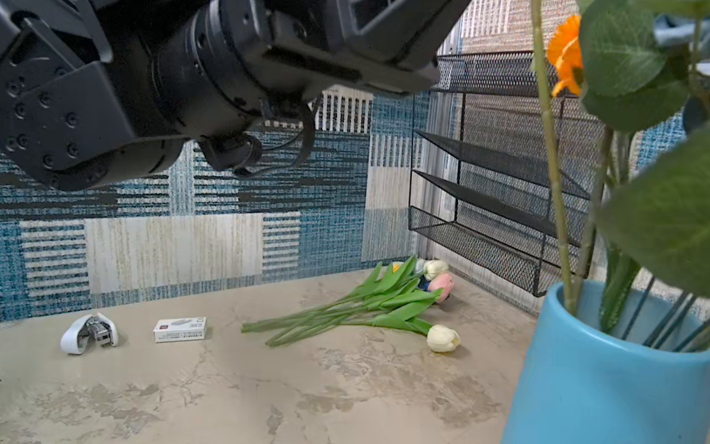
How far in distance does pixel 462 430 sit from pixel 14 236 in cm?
64.4

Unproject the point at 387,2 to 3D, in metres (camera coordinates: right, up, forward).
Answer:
(0.013, 0.072, 0.150)

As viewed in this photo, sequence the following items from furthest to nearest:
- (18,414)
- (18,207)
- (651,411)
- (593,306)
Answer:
(18,207) → (18,414) → (593,306) → (651,411)

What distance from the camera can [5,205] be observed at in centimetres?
63.6

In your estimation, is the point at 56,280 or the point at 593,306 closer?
the point at 593,306

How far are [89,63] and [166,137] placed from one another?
0.048m

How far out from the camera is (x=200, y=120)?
0.737ft

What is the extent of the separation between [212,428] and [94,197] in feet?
1.370

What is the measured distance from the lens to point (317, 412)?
1.430 feet

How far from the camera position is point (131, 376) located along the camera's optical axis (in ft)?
1.597

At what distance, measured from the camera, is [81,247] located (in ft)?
2.239

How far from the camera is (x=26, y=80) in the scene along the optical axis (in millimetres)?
214

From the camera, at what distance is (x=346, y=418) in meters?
0.426

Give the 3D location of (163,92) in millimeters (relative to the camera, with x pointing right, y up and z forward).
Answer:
(-91, 59, 223)

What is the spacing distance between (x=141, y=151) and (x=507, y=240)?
0.655 m

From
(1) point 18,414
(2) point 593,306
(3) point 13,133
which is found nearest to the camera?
(2) point 593,306

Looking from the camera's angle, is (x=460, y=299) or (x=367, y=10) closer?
(x=367, y=10)

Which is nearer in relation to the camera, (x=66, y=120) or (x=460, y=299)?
(x=66, y=120)

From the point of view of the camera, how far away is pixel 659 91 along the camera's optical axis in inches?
5.18

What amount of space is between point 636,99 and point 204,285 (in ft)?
2.436

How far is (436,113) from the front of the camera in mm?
893

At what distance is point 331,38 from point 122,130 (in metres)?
0.110

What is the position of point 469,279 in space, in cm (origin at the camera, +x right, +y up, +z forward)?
(23.4, -10.9, 80.9)
